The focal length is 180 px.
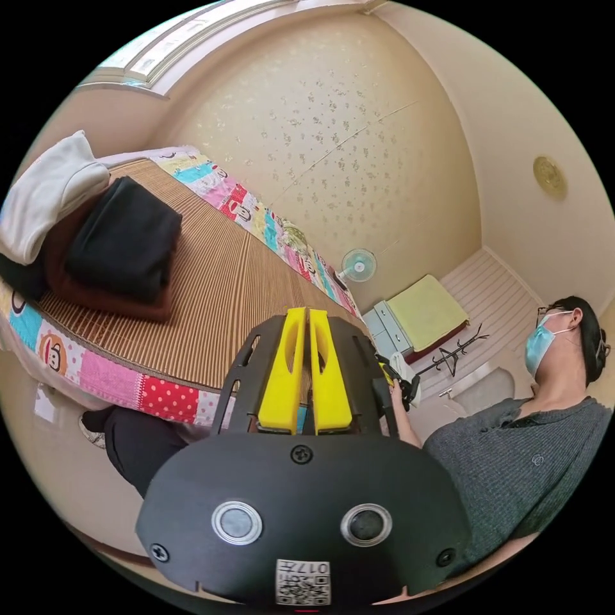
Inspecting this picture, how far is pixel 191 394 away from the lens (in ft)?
0.883

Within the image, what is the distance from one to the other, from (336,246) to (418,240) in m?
1.179

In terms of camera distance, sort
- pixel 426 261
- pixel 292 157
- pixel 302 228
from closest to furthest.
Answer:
pixel 292 157 → pixel 302 228 → pixel 426 261

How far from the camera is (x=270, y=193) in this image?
135.9 centimetres

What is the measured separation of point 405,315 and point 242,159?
2.736 meters

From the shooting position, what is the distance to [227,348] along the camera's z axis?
39.9 cm

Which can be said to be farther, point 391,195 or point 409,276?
point 409,276

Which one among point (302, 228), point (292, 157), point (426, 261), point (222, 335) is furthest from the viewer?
point (426, 261)

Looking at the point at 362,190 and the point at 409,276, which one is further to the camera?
the point at 409,276

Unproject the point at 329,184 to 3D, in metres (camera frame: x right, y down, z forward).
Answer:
(0.163, -1.181, 1.404)

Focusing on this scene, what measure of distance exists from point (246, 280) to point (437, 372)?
2.769 metres

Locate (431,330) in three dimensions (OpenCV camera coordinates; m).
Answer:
(1.670, 0.235, 2.181)

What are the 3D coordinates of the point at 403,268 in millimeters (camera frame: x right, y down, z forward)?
(1304, -644, 2326)

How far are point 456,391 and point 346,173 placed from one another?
2.981 m

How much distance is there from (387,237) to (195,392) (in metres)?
2.261

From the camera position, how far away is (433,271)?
2502mm

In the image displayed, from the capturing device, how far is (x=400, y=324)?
2.411 m

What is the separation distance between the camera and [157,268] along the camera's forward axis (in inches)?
10.22

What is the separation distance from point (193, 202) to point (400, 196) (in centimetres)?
195.1

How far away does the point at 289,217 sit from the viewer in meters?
1.562

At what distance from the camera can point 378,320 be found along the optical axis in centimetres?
262.4

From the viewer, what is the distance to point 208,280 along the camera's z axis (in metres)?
0.468
